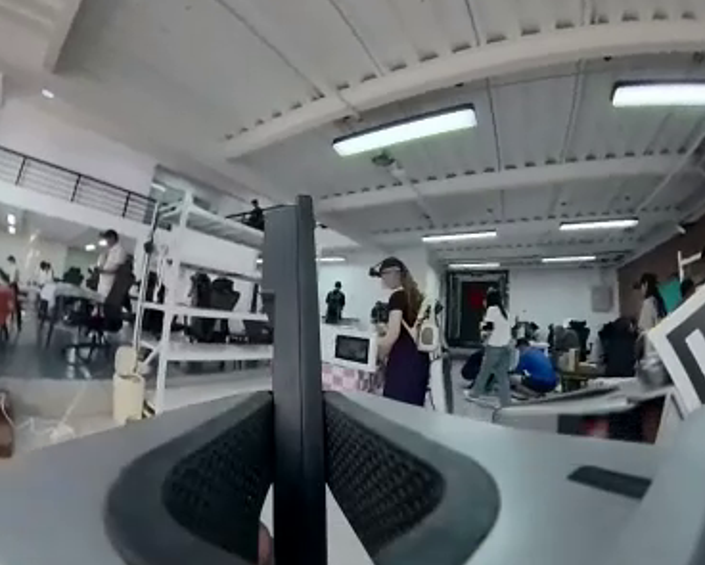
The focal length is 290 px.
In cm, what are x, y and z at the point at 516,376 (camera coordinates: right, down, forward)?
(263.5, 150.5, 442.8)

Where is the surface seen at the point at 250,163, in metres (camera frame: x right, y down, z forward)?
(-1.215, -1.450, 3.161)

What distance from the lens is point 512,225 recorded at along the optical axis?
479.3 centimetres

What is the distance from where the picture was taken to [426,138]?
2.737m

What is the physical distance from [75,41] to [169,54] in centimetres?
78.1

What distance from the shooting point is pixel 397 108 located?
89.79 inches

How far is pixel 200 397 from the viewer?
7.545ft

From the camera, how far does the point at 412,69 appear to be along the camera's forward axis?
176.5cm

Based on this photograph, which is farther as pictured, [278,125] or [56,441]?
[278,125]

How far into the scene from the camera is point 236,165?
3.011 metres

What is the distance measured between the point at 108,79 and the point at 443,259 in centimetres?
554.8

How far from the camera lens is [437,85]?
174.6cm

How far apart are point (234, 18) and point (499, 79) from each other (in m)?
1.954

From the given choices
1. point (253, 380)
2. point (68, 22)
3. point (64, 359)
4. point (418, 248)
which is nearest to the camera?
point (68, 22)

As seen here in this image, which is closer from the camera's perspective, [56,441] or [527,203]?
[56,441]

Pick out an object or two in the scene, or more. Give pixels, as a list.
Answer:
- handset [297,414]

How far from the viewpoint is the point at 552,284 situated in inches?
203.09

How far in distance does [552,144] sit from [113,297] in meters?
5.027
